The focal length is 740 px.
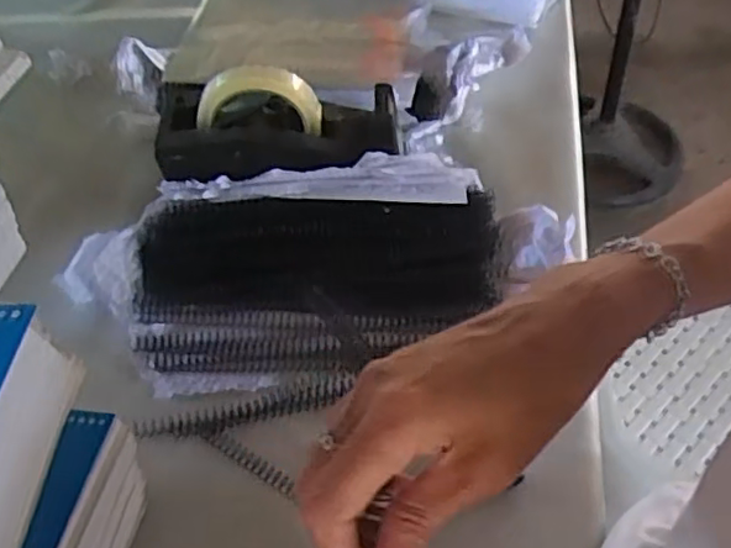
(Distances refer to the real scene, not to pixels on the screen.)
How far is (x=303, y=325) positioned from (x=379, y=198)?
0.12 m

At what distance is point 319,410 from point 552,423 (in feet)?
0.91

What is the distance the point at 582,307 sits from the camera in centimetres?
28.1

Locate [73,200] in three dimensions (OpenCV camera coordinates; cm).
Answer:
(-28.0, -7.0, 72.4)

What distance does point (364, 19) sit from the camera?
0.73 m

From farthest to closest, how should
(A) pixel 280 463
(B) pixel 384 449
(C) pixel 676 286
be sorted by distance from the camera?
(A) pixel 280 463, (C) pixel 676 286, (B) pixel 384 449

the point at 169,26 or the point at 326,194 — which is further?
the point at 169,26

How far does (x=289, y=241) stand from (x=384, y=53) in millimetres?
243

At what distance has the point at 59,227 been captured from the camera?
2.396 feet

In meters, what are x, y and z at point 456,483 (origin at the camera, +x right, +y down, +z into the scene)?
(0.033, 0.076, 0.268)

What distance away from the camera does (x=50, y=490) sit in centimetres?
40.0

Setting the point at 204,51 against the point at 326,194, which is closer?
the point at 326,194

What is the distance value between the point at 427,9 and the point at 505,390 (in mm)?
619

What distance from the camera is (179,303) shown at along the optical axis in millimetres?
585

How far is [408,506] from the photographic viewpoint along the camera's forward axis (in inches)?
10.62

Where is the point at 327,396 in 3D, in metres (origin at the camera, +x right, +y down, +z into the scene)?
(-0.027, 0.088, 0.529)

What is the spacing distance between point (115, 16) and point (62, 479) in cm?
59.7

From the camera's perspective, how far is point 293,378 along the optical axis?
543mm

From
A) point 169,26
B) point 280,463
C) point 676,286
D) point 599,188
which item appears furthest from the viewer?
point 599,188

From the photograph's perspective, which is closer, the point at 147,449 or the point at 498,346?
the point at 498,346

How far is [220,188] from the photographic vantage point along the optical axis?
1.957 ft

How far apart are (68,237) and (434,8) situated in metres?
0.44

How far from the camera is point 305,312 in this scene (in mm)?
575
